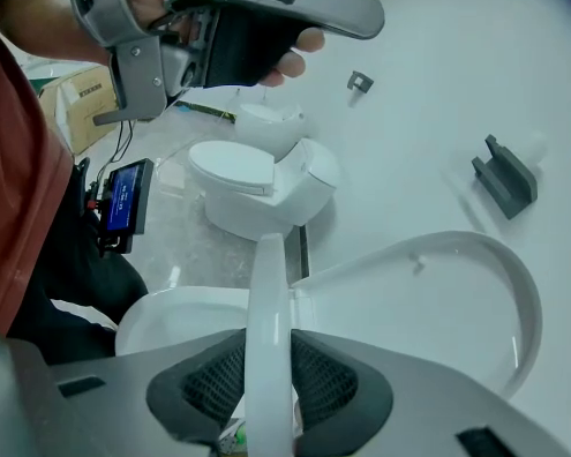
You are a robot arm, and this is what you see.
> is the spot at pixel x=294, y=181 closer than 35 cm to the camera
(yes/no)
no
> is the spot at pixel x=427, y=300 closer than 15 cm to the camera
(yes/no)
no
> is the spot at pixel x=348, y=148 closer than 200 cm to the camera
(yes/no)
yes
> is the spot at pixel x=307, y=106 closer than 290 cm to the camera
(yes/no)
yes
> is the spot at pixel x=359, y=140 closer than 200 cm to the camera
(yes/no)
yes
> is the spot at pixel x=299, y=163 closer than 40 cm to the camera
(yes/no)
no
